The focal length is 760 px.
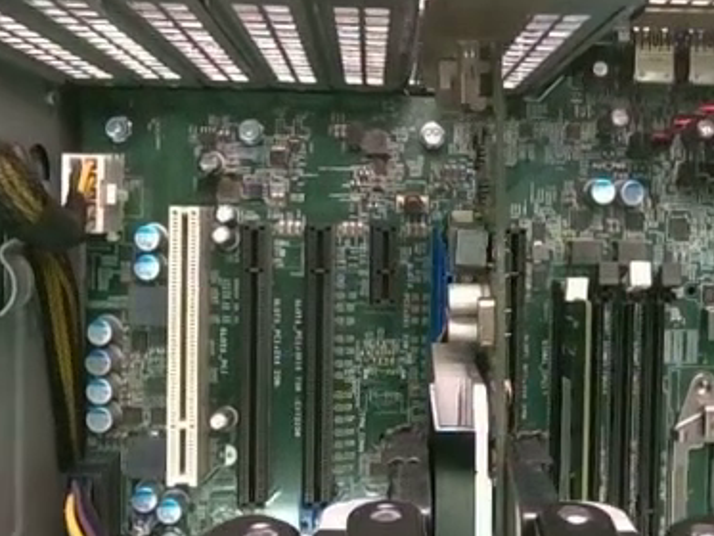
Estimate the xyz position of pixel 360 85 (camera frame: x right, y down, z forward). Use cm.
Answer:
(0.1, -5.7, 23.2)

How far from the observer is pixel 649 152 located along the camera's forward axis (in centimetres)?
24.3

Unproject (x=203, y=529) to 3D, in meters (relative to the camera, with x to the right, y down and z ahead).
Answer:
(-0.048, 0.083, 0.249)

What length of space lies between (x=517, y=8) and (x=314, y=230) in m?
0.12

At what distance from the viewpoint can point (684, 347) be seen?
9.66 inches

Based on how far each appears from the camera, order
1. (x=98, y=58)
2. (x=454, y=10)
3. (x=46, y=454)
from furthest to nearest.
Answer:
(x=46, y=454)
(x=98, y=58)
(x=454, y=10)

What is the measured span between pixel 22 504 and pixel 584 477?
0.561 feet

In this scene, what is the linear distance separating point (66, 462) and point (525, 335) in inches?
5.92

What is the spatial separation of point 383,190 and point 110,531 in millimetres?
135

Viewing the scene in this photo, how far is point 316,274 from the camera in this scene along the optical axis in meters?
0.24

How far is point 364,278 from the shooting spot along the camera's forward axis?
0.25 m

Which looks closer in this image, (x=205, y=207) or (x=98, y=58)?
(x=98, y=58)

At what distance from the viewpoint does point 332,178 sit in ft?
0.81

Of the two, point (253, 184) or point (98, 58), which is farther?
point (253, 184)

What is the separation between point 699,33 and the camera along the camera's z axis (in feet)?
0.73

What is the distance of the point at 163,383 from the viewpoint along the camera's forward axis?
0.817ft

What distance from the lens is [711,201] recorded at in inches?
9.57
